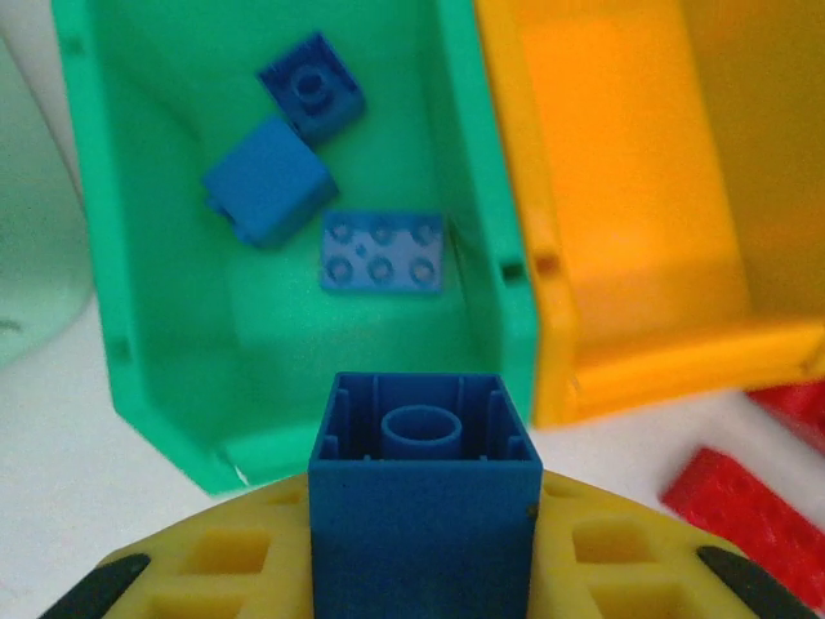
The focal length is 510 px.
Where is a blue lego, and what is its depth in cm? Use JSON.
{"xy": [426, 464], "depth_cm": 6.5}
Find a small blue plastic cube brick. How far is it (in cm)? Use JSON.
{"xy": [311, 83], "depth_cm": 20.2}
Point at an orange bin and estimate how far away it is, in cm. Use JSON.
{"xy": [663, 121], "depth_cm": 22.0}
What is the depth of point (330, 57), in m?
0.199
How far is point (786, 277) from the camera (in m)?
0.193
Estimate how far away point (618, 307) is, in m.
0.216
